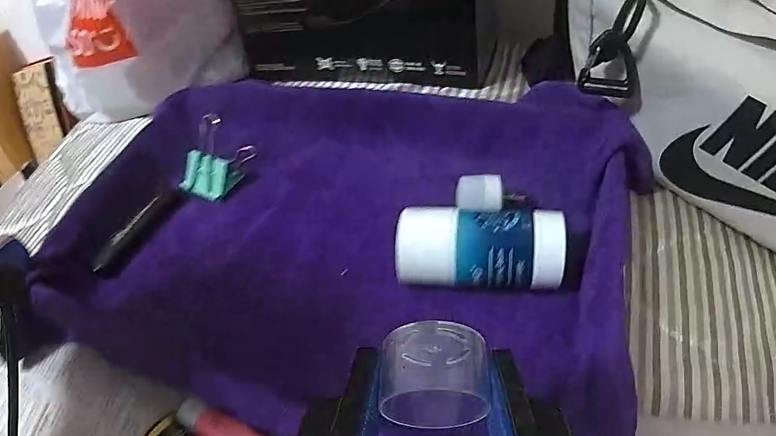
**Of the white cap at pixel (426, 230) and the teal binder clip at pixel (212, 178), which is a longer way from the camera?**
teal binder clip

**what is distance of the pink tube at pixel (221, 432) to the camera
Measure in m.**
0.179

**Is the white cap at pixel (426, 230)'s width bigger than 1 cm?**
yes

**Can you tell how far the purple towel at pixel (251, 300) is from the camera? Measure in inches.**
9.2

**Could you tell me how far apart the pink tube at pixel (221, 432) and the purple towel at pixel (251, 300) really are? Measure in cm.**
7.6

